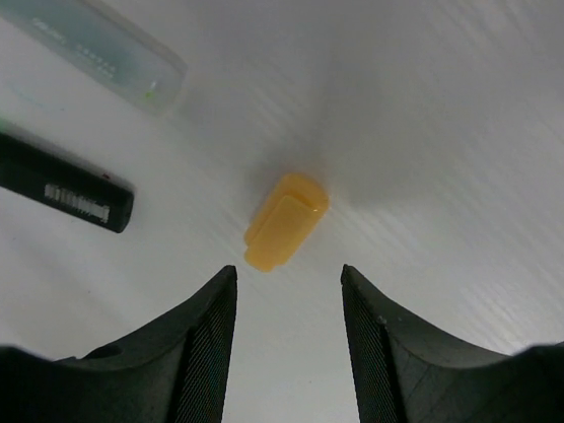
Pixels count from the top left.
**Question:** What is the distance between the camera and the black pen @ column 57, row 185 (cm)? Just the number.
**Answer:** 18.8

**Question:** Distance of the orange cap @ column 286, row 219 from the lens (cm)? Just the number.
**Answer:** 16.8

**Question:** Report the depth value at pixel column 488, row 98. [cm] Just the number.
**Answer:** 14.2

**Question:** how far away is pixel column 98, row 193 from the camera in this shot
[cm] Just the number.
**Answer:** 18.8

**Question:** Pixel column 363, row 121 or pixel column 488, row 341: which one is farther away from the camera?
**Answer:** pixel column 488, row 341

